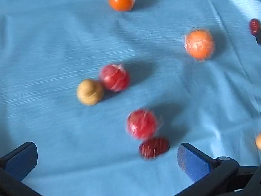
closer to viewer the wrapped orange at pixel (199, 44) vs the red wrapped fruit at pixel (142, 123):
the red wrapped fruit
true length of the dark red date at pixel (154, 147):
32 mm
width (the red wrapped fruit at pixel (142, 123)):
31 mm
